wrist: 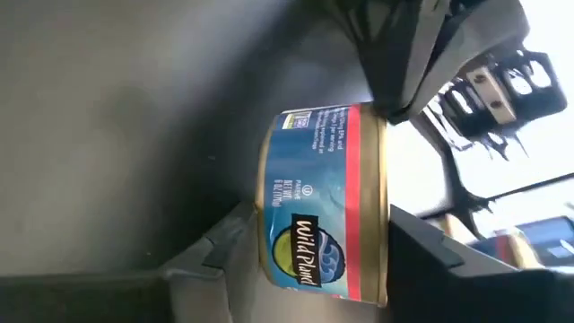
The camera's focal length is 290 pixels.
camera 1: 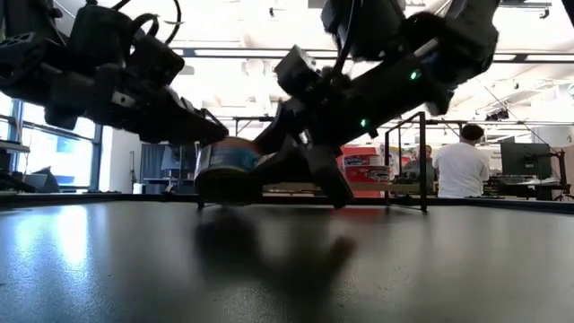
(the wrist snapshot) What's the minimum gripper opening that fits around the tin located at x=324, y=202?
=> roughly 4.2 cm
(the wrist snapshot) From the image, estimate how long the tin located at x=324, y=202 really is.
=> I make the tin located at x=324, y=202 about 6.5 cm.
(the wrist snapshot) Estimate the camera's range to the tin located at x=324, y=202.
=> Roughly 8.9 cm.
